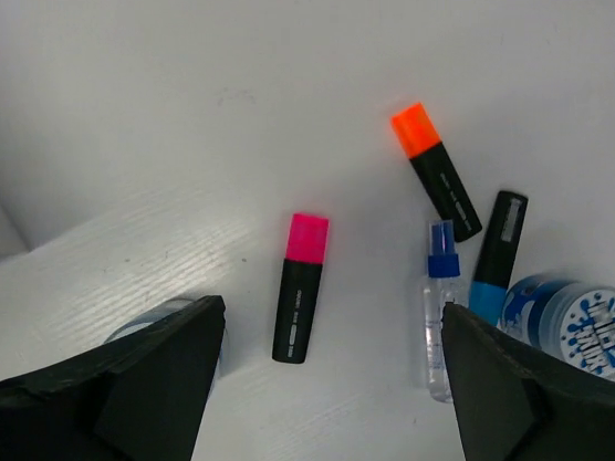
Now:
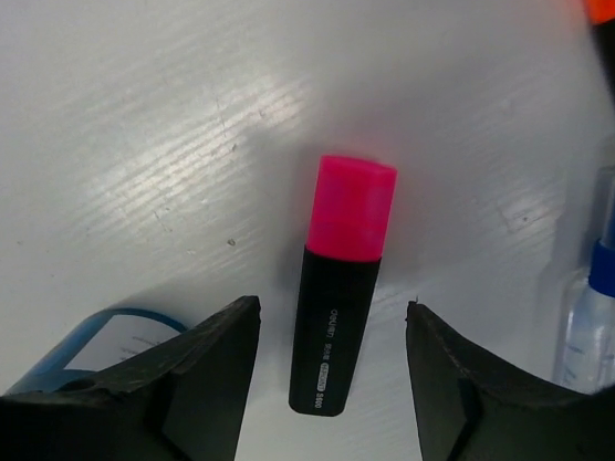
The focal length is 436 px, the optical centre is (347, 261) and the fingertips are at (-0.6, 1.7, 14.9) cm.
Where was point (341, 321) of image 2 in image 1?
[303, 297]
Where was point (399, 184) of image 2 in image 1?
[331, 226]
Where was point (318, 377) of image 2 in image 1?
[289, 335]
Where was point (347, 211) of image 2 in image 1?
[306, 238]
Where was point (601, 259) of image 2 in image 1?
[430, 261]
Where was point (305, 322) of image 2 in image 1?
[284, 299]
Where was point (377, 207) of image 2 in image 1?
[320, 237]
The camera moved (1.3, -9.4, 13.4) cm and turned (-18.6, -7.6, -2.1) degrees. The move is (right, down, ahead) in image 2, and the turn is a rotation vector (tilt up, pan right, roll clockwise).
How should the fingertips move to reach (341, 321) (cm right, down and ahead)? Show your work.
Same point in image 1: (303, 297)
Lens distortion: small
Without the rotation = (303, 297) rotated by (18.6, 7.6, 2.1) degrees = (362, 153)
Disparity in y = 153 - 321 = -168 px
Pixels from centre = 153 - 261 = -108 px
Depth = (focal length × move down - pixels from centre × move ahead) / disparity = (436 × (-9.4) - (-108) × 13.4) / (-168) = (-4098.4 - (-1447.2)) / (-168) = -2651.2 / (-168) = 15.8 cm
Right of the camera = (x - centre x) × depth / focal length = (341 - 347) × 15.8 / 436 = -0.2 cm
Down from the camera = (y - centre y) × depth / focal length = (321 - 261) × 15.8 / 436 = 2.2 cm
Offset = (right, down, depth) - fingertips = (-0.2, 2.2, 15.8) - (-0.6, 1.7, 14.9) = (0.4, 0.5, 0.9) cm
Between the fingers? yes
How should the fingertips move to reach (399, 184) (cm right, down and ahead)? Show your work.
Same point in image 1: (331, 226)
Lens distortion: small
Without the rotation = (331, 226) rotated by (18.6, 7.6, 2.1) degrees = (395, 74)
Disparity in y = 74 - 184 = -110 px
Pixels from centre = 74 - 261 = -187 px
Depth = (focal length × move down - pixels from centre × move ahead) / disparity = (436 × (-9.4) - (-187) × 13.4) / (-110) = (-4098.4 - (-2505.8)) / (-110) = -1592.6 / (-110) = 14.5 cm
Right of the camera = (x - centre x) × depth / focal length = (399 - 347) × 14.5 / 436 = 1.7 cm
Down from the camera = (y - centre y) × depth / focal length = (184 - 261) × 14.5 / 436 = -2.6 cm
Offset = (right, down, depth) - fingertips = (1.7, -2.6, 14.5) - (-0.6, 1.7, 14.9) = (2.3, -4.3, -0.4) cm
Between the fingers? no
